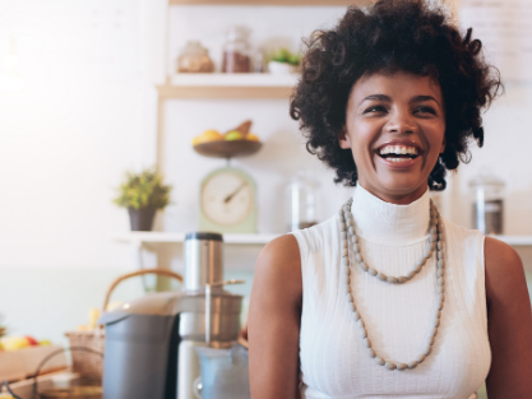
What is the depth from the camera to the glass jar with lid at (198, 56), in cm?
198.2
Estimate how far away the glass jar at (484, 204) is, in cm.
196.8
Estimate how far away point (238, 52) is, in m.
2.014
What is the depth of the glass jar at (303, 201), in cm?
202.5
